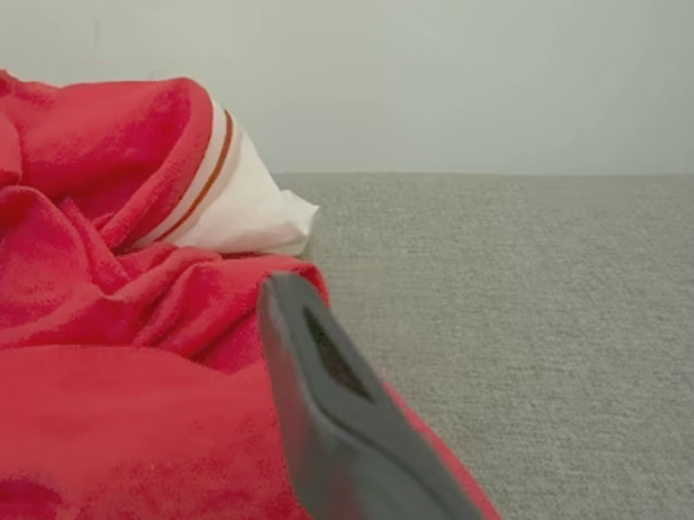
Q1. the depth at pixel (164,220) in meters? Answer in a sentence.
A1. The range from the camera to pixel (164,220) is 0.242 m.

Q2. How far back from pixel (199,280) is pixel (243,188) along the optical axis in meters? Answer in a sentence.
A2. The camera's distance to pixel (243,188) is greater than its distance to pixel (199,280) by 0.050 m.

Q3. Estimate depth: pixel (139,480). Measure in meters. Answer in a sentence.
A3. From the look of it, pixel (139,480) is 0.143 m from the camera.

